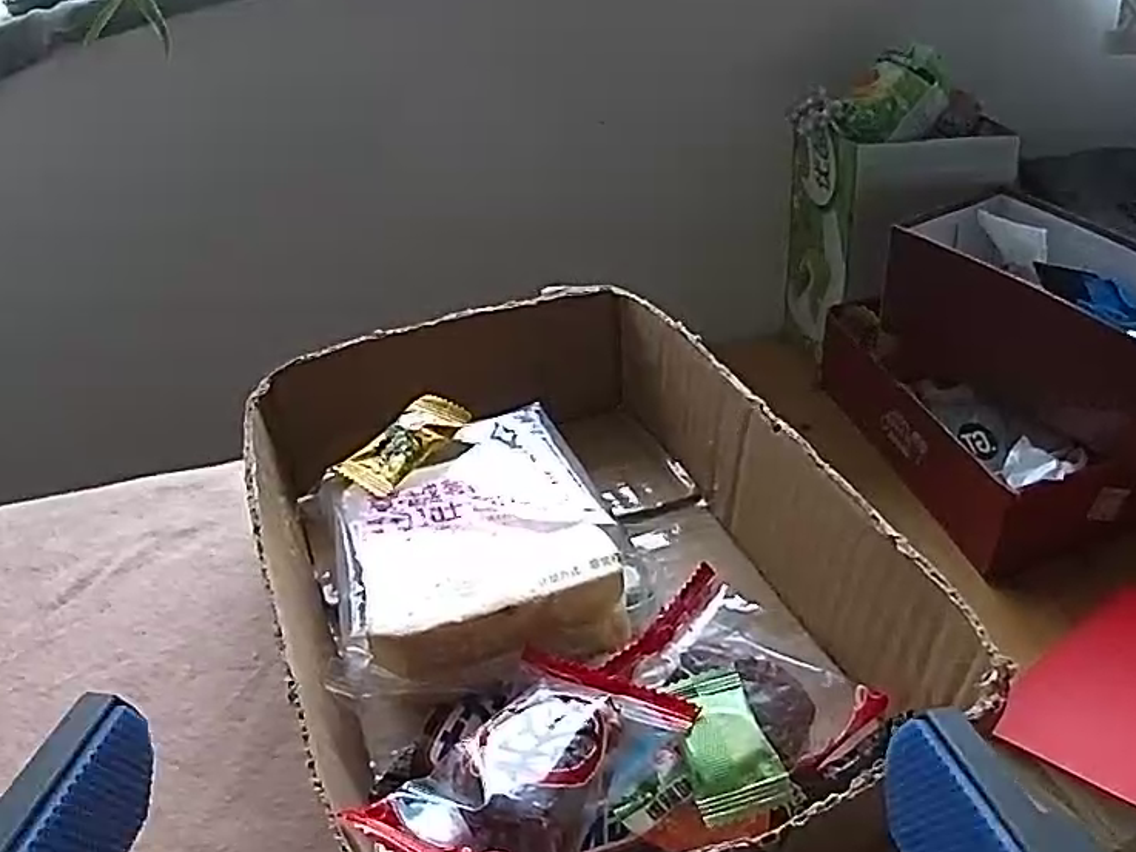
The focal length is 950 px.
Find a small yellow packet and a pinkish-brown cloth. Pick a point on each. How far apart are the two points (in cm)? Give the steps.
Small yellow packet: at (407, 446), depth ≈ 33.7 cm
Pinkish-brown cloth: at (137, 646), depth ≈ 34.4 cm
Gap across the image ≈ 13.3 cm
Depth gap = 34.4 - 33.7 = 0.7 cm
Distance = sqrt(gap across the image^2 + depth gap^2) = sqrt(13.3^2 + 0.7^2) = 13.3 cm
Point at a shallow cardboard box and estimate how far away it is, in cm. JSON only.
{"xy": [831, 523], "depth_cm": 29.1}
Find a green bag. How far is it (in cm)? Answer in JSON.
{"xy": [846, 199], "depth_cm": 79.7}
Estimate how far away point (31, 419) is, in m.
0.85
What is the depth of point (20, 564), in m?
0.39
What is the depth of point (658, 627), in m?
0.28
